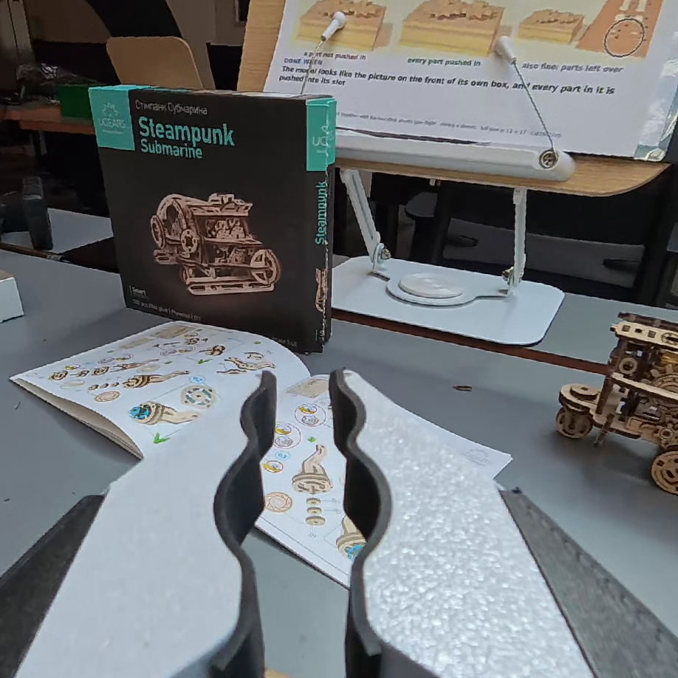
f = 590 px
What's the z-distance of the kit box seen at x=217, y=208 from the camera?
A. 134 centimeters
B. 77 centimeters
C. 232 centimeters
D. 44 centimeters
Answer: D
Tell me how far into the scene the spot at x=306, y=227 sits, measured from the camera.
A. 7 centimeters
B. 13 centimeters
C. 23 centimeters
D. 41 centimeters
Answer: D
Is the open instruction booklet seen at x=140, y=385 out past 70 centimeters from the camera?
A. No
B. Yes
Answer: A
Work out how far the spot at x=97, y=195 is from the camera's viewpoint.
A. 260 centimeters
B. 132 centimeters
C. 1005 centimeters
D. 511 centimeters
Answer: A
